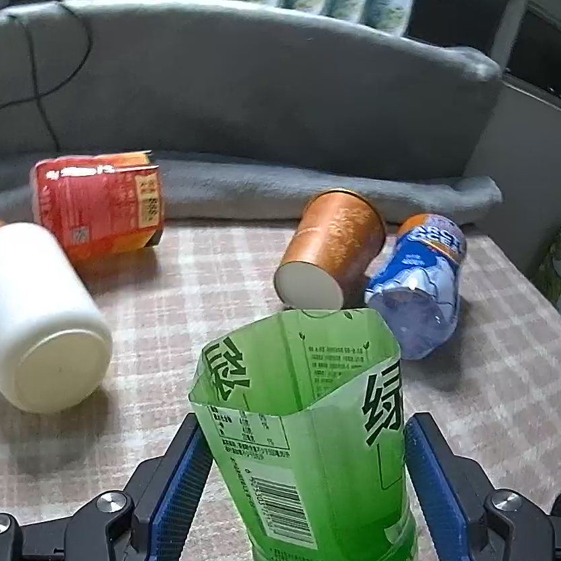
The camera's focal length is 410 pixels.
Operator: Judging by the image, how wide do you think the blue cup at (x=419, y=286) is in centimeters?
Robot: 6.2
Operator: From where this photo was taken, how far away is the red cup at (x=96, y=212) in centimeters?
Robot: 24.7
Operator: Estimate the distance that separates the green cup at (x=311, y=460) and the red cup at (x=96, y=212). In centimeters, please.
Robot: 23.5
Operator: Guess how far the white cup at (x=33, y=319) is from the lens. In centimeters, please.
Robot: 15.6
